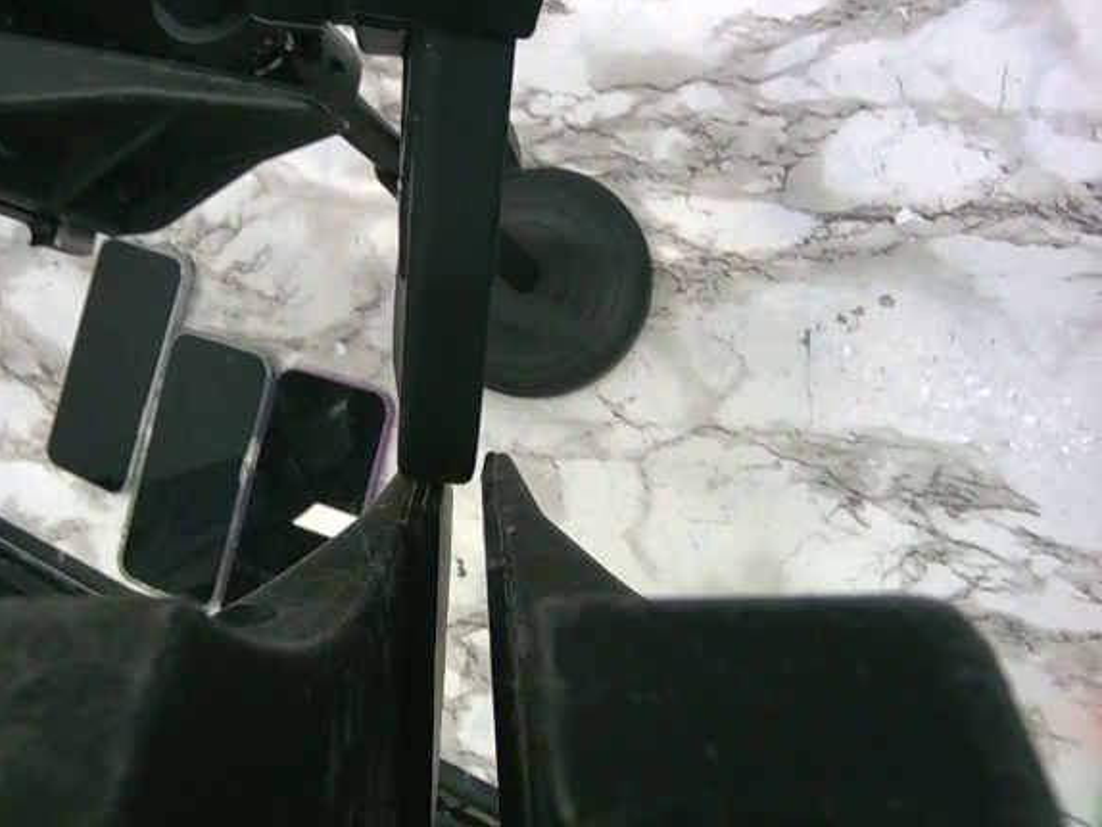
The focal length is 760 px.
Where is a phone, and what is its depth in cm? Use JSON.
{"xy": [139, 284], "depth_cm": 44.7}
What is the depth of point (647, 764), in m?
0.029
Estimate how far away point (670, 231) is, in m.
0.353
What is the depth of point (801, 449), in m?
0.328
